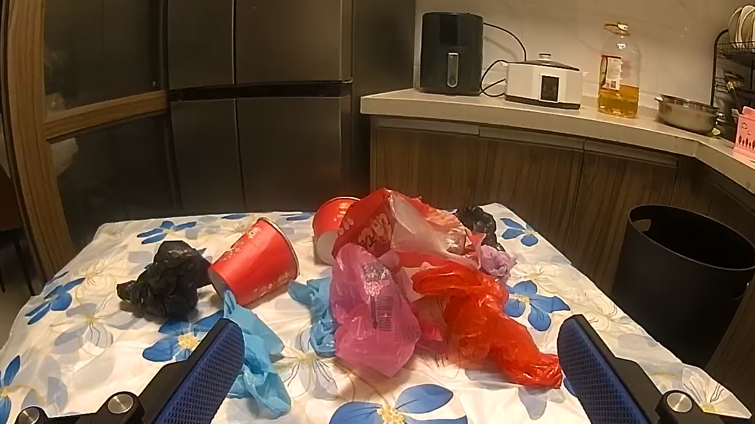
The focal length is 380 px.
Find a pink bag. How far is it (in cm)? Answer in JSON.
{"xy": [372, 320], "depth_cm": 26.8}
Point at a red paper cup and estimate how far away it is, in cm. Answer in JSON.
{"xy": [255, 269], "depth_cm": 37.0}
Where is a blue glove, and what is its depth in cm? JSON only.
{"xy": [258, 358], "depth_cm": 26.2}
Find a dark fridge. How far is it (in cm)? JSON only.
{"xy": [270, 16], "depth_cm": 92.3}
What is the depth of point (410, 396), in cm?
28.7
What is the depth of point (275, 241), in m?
0.391
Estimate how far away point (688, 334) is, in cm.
37.4
